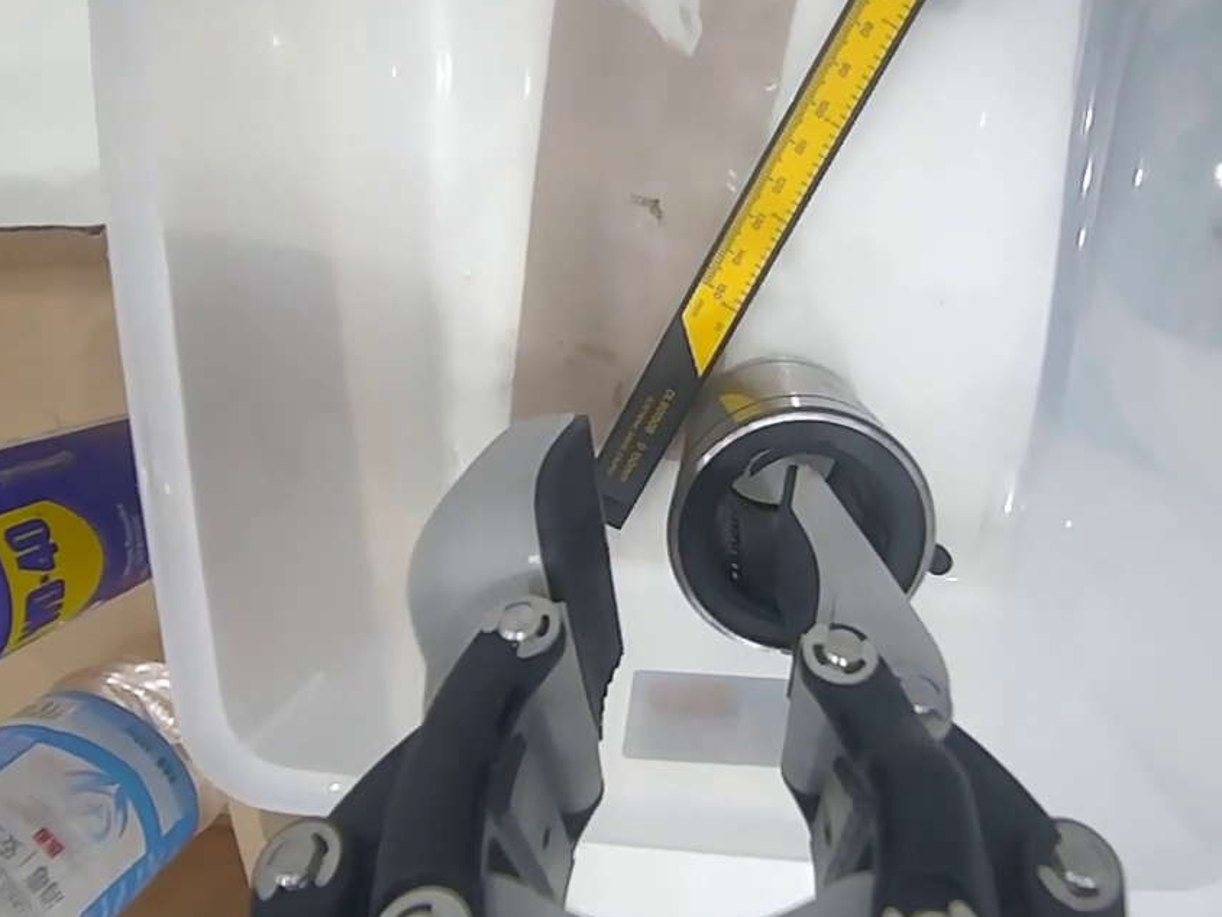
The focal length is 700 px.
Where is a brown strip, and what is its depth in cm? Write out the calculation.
Location: (649, 147)
Endpoints: (554, 21), (780, 71)
Span in the image = √((780 − 554)² + (71 − 21)²) = 231 px
Physical span ≈ 5.9 cm
Distance = focal length × physical span / span in the image = 700 × 5.9 / 231 = 17.9 cm
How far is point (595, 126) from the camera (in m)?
0.180
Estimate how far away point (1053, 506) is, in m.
0.198
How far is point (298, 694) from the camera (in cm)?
13.9
